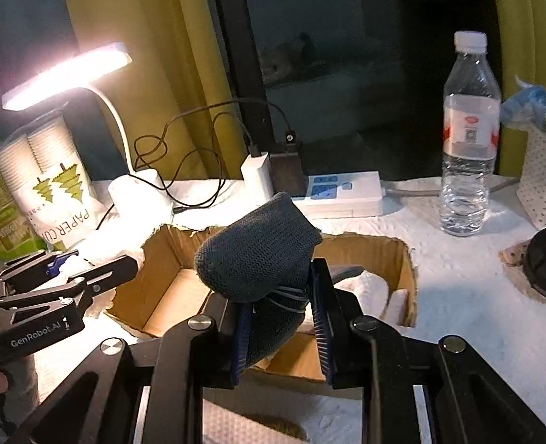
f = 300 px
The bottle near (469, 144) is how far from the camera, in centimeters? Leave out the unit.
23.0
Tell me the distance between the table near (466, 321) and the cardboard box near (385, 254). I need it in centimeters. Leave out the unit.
10.6
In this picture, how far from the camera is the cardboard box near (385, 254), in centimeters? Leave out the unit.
24.7
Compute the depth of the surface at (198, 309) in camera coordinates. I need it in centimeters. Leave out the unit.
30.0
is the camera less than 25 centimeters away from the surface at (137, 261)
Yes.
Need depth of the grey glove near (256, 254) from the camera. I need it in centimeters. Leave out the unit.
9.6
